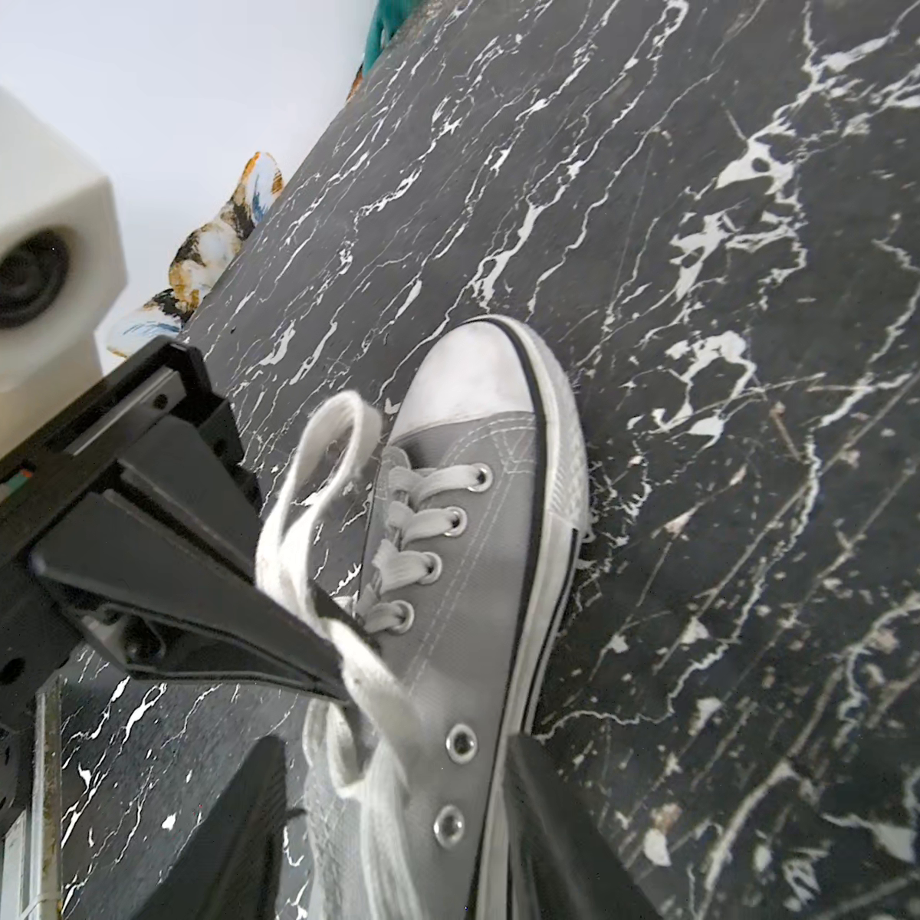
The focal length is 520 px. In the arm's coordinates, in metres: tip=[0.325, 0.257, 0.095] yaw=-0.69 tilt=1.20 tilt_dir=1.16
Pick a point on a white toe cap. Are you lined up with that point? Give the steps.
White toe cap: pixel (467, 385)
Going straight down, the gripper lands at: (582, 809)
Gap right in the image ≈ -0.001 m
Gap up in the image ≈ 0.122 m
Image right, in the arm's axes = (cos(yaw), sin(yaw)) = (cos(-0.69), sin(-0.69)) = (0.771, -0.637)
Image up, in the arm's axes = (-sin(yaw), cos(yaw)) = (0.637, 0.771)
Move = gap right · image right + gap up · image up = -0.001 · (0.771, -0.637) + 0.122 · (0.637, 0.771) = (0.077, 0.095) m
Target = tip + move = (0.325, 0.257) + (0.077, 0.095) = (0.402, 0.352) m
Distance to move = √(0.077² + 0.095²) = 0.122 m
Lined up (within 0.02 m)? 0.122 ≥ 0.02, so no
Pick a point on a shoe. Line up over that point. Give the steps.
Shoe: pixel (477, 522)
Going straight down, the gripper lands at: (582, 809)
Gap right in the image ≈ -0.003 m
Gap up in the image ≈ 0.069 m
Image right, in the arm's axes = (cos(yaw), sin(yaw)) = (cos(-0.69), sin(-0.69)) = (0.771, -0.637)
Image up, in the arm's axes = (-sin(yaw), cos(yaw)) = (0.637, 0.771)
Move = gap right · image right + gap up · image up = -0.003 · (0.771, -0.637) + 0.069 · (0.637, 0.771) = (0.042, 0.055) m
Target = tip + move = (0.325, 0.257) + (0.042, 0.055) = (0.367, 0.312) m
Distance to move = √(0.042² + 0.055²) = 0.069 m
Already lined up (within 0.02 m)? 0.069 ≥ 0.02, so no
